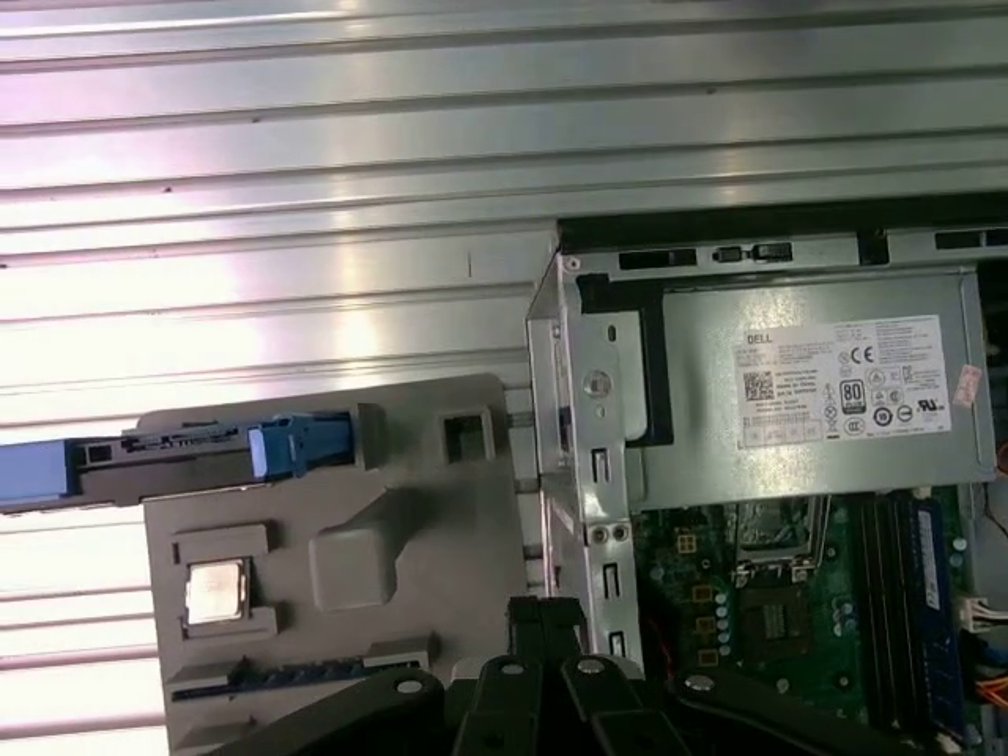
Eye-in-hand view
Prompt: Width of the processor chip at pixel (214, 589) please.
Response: Probably around 3.4 centimeters.

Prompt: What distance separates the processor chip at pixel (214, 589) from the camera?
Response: I'd estimate 35.4 centimeters.

